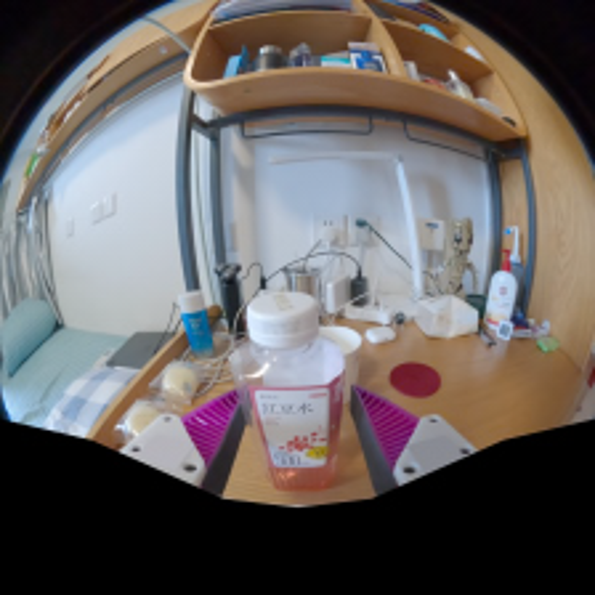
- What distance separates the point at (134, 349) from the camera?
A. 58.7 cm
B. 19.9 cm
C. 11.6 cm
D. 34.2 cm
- A.
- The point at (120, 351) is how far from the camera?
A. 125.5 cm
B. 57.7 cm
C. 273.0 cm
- B.
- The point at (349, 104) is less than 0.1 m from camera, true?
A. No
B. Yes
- A.
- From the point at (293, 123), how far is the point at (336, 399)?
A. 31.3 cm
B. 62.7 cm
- B.
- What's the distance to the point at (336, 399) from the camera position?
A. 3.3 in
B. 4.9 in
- B.
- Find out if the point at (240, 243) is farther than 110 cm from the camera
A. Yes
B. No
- B.
